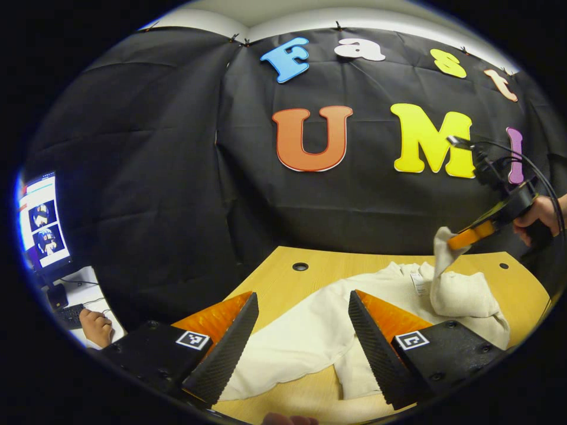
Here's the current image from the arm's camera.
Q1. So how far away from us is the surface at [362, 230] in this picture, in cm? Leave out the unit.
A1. 64.3

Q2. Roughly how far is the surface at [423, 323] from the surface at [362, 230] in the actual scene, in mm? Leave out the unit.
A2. 612

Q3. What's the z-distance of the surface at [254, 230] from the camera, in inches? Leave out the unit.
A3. 32.3

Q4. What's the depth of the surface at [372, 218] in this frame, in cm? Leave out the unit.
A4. 61.6

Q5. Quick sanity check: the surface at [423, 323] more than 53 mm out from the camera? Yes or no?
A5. yes

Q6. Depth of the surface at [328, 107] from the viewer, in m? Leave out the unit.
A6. 0.588

